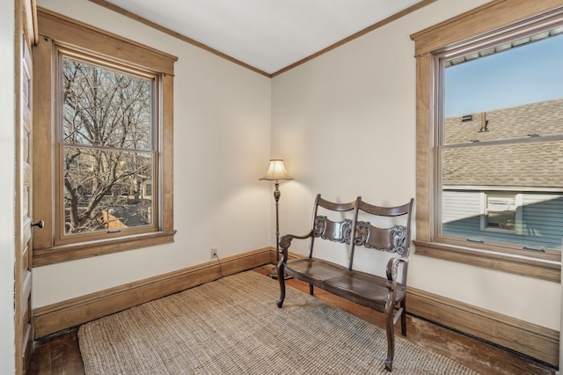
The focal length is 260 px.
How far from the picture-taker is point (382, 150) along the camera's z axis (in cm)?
254

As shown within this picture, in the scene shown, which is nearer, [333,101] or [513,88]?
[513,88]

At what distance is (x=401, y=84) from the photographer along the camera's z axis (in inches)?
94.3

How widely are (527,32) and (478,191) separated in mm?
1191

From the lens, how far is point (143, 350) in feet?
6.08

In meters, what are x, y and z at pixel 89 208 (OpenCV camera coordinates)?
(-1.71, 0.18, 2.31)

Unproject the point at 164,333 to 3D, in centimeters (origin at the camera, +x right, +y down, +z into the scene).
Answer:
(-93, 116, 206)

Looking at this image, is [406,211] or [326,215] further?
[326,215]

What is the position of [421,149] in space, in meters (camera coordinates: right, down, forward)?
(1.23, -0.33, 2.27)

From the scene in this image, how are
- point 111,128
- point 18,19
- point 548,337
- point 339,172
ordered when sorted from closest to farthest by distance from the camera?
1. point 18,19
2. point 548,337
3. point 111,128
4. point 339,172

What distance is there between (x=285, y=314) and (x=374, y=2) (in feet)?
9.37

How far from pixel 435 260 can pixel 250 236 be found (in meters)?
2.16

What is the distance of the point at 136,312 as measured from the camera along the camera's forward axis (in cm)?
236

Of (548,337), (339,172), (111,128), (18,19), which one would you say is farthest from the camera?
(339,172)

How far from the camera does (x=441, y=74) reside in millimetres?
2271

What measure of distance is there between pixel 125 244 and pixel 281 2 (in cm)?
260

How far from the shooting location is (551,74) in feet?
5.98

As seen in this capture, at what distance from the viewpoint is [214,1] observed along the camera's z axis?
2.25 metres

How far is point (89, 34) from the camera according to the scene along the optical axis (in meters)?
2.19

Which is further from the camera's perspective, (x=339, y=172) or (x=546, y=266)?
(x=339, y=172)

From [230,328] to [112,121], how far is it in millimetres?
2136

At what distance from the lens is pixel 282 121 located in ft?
11.6

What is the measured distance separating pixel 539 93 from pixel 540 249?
1.10m
